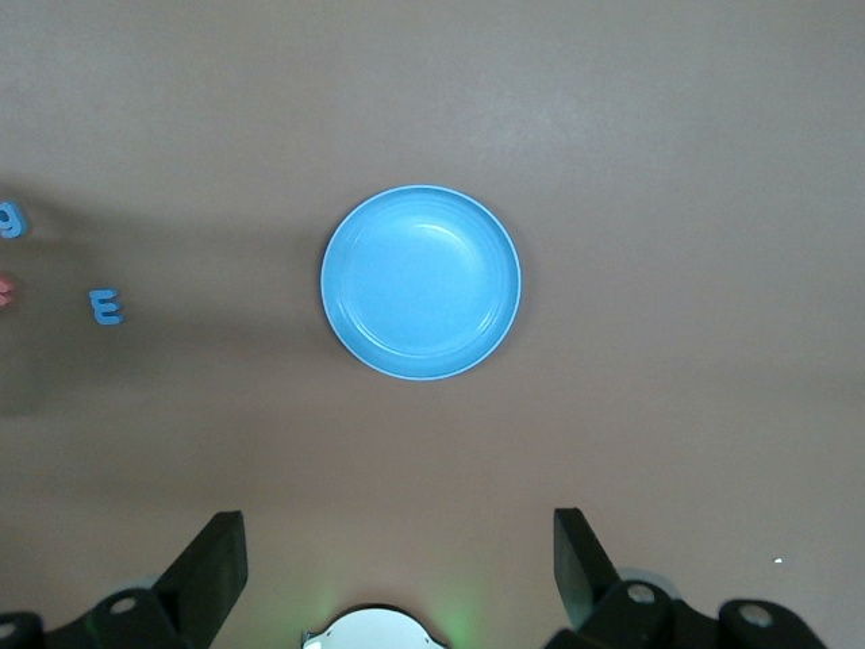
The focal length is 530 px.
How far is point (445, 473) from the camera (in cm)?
60.3
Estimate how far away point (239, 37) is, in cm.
47.1
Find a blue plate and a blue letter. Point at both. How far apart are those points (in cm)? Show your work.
Blue plate: pixel (422, 264), depth ≈ 52.9 cm
Blue letter: pixel (103, 303), depth ≈ 53.3 cm
Difference across the image ≈ 33.0 cm
Depth difference = 53.3 − 52.9 = 0.4 cm
Total distance = √(difference across the image² + depth difference²) = √(33.0² + 0.4²) = 33.0 cm
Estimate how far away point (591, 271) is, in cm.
53.9
